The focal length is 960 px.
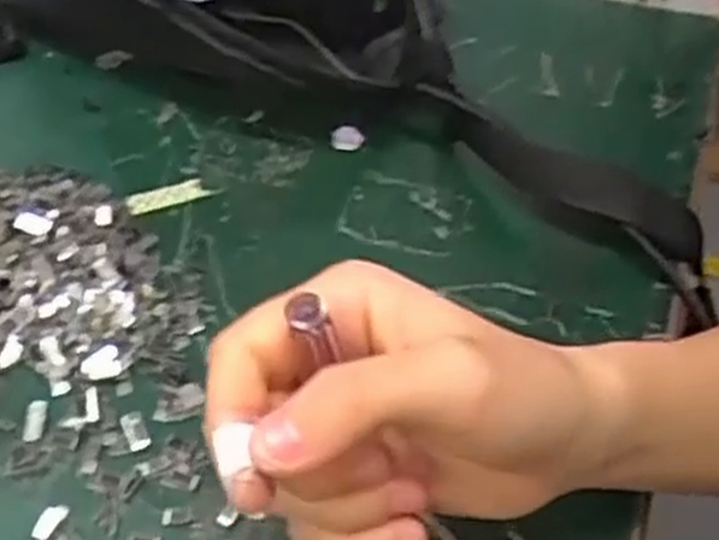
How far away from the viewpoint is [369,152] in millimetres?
482

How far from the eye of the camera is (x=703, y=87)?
0.537 metres

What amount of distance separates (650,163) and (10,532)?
1.104 ft

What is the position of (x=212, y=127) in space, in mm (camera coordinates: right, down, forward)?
(-77, -75, 494)

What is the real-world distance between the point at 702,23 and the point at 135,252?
374mm

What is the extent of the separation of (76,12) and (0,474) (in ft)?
0.850

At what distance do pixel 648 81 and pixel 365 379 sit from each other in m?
0.371

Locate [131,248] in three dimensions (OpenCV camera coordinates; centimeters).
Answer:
(-10.1, -0.9, 41.9)

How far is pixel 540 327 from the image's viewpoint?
0.418m

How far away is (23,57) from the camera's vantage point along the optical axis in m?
0.518

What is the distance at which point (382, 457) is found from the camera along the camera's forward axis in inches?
9.85

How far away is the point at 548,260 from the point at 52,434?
22.7 centimetres

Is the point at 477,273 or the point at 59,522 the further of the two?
the point at 477,273

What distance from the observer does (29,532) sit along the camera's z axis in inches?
13.26

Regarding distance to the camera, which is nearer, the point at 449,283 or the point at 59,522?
the point at 59,522

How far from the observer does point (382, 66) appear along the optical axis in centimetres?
49.9

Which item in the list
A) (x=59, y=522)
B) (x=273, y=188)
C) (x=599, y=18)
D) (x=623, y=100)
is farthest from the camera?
(x=599, y=18)

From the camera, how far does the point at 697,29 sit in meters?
0.590

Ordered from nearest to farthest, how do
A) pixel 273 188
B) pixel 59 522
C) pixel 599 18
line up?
pixel 59 522, pixel 273 188, pixel 599 18

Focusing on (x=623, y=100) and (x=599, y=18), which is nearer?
(x=623, y=100)

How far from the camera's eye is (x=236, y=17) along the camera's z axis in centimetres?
48.0

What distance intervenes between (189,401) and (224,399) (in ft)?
0.479

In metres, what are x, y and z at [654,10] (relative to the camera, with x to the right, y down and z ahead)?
(0.173, -0.154, 0.584)
